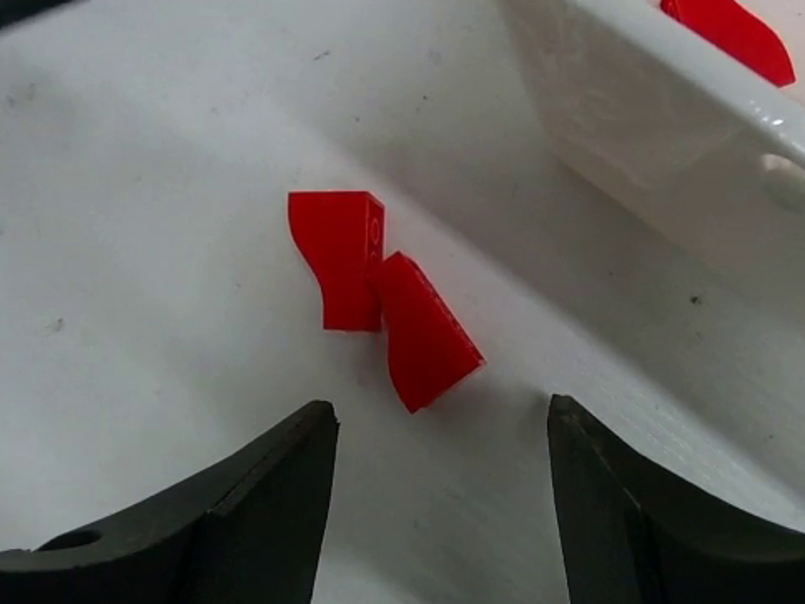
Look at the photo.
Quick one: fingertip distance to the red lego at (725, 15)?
~10.4 centimetres
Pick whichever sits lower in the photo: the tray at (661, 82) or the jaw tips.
the jaw tips
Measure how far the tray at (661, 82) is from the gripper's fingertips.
~9.5 centimetres
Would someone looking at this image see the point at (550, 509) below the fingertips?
yes
